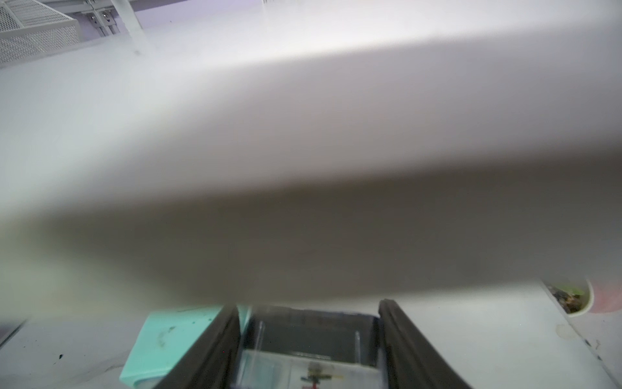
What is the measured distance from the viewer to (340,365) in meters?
0.074

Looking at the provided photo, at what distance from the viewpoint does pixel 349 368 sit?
75 millimetres

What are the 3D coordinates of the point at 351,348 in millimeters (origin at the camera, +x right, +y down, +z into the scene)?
(16, 52, 77)

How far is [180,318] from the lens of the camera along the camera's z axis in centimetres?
11.9

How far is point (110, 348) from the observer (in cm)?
33.4

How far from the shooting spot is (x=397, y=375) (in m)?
0.063

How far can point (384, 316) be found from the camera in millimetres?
75

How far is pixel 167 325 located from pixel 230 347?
0.073 meters

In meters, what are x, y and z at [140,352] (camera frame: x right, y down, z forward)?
(-0.084, 0.076, 0.110)

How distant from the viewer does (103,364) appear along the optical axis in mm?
319

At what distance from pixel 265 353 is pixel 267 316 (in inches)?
0.44

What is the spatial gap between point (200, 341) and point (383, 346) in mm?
57

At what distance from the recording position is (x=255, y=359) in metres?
0.079

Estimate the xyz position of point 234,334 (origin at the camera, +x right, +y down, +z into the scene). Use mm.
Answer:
(-26, 47, 77)

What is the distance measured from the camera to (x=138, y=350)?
11.1 cm

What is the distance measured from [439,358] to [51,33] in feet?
1.939
